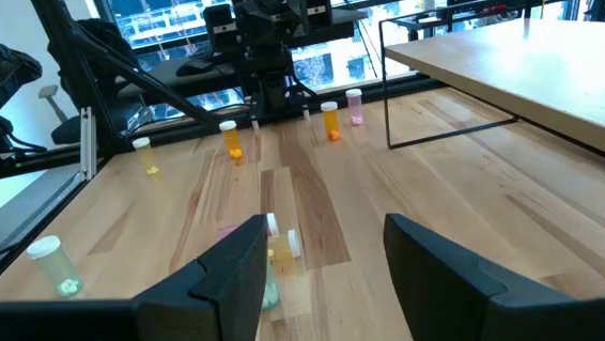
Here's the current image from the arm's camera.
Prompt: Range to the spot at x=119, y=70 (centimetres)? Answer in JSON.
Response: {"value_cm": 64.3}

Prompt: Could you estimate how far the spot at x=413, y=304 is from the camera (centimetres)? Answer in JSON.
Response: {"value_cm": 8.7}

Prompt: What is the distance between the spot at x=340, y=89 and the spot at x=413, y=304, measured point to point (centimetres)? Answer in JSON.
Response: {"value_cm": 74.2}

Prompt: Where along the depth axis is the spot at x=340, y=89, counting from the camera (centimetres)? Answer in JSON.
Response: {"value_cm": 79.3}

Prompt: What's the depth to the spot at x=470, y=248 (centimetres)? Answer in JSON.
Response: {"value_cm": 31.2}

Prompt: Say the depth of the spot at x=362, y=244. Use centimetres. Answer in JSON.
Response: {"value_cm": 34.3}

